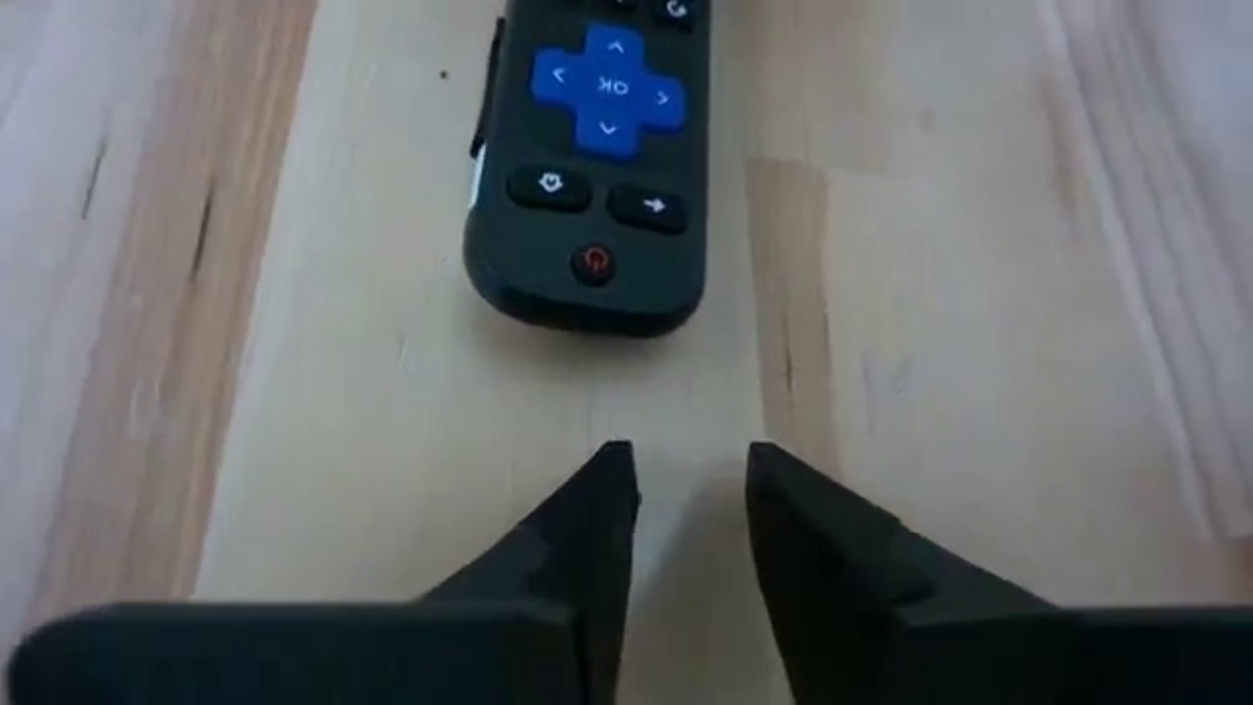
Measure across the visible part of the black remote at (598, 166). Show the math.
Physical size ≈ 3.8 cm
Edges: (478, 164), (705, 169)
Size in the image = √((705 - 478)² + (169 - 164)²) = 227 px
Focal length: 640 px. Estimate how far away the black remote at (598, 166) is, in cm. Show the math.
Distance from the camera = focal length × physical size / size in the image = 640 × 3.8 / 227 = 10.7 cm
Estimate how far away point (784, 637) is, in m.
0.085
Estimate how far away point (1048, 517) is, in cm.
12.0
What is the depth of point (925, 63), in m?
0.157
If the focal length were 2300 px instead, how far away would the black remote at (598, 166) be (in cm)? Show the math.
Distance from the camera = focal length × physical size / size in the image = 2300 × 3.8 / 227 = 38.5 cm
